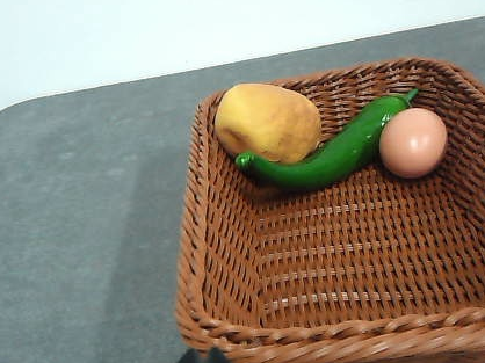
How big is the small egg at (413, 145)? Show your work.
Physical span ≈ 5.0 cm
Edges: (413, 108), (413, 178)
Apparent span = 178 - 108 = 70 px
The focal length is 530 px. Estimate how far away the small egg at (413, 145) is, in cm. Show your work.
Distance = focal length · physical span / apparent span = 530 · 5.0 / 70 = 37.9 cm
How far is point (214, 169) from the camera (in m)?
0.33
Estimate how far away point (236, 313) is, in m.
0.26
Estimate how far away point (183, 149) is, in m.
0.50
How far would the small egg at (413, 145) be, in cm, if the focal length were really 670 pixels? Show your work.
Distance = focal length · physical span / apparent span = 670 · 5.0 / 70 = 47.9 cm
